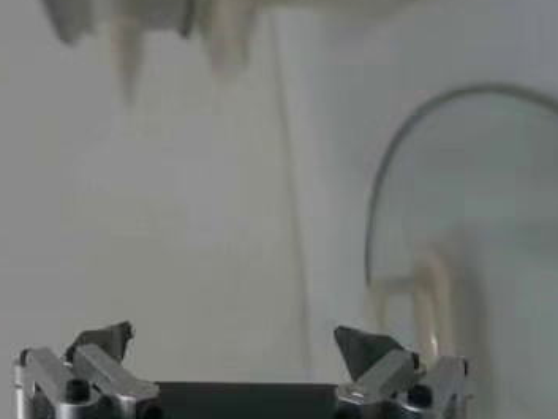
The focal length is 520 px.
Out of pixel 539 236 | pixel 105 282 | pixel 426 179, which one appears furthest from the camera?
pixel 105 282

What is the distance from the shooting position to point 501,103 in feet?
0.908

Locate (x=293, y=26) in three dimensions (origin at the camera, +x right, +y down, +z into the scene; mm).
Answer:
(14, -194, 553)

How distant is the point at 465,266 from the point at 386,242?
0.091 m

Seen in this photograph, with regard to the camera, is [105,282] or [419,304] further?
[105,282]

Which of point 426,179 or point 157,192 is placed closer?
point 426,179

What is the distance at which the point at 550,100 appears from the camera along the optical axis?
248 mm

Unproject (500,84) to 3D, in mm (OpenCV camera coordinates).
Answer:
(110, -63, 276)

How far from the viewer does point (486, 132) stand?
29.1 cm

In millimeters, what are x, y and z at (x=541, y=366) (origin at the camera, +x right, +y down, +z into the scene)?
(131, 79, 279)

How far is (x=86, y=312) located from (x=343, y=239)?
1.057ft

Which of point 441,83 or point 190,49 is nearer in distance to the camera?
point 441,83

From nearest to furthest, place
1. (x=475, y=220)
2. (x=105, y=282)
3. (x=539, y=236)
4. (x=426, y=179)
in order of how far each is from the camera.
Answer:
(x=539, y=236), (x=475, y=220), (x=426, y=179), (x=105, y=282)

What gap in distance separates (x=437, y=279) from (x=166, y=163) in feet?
1.342

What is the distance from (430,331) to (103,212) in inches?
17.08

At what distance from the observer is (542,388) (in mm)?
280

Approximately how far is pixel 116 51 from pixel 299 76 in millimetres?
344

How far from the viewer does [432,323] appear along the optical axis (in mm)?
287

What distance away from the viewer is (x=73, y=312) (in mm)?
601

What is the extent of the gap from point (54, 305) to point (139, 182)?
0.180m

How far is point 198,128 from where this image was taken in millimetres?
623

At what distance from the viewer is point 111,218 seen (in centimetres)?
60.6

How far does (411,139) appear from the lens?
1.180 ft
